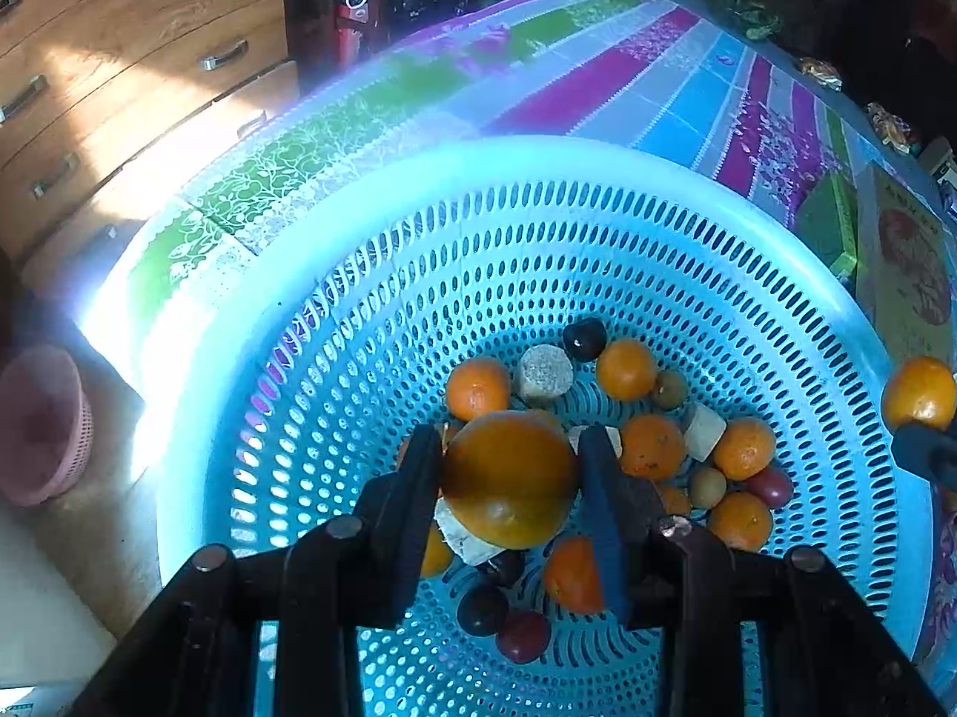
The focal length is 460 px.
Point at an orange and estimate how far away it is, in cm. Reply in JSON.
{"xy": [742, 451], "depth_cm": 23.4}
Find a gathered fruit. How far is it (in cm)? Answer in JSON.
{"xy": [511, 478], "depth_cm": 10.3}
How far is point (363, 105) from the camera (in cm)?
36.1
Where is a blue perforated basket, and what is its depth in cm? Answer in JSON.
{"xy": [454, 254], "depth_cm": 22.4}
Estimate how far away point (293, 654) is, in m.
0.046
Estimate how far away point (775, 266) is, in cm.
23.3
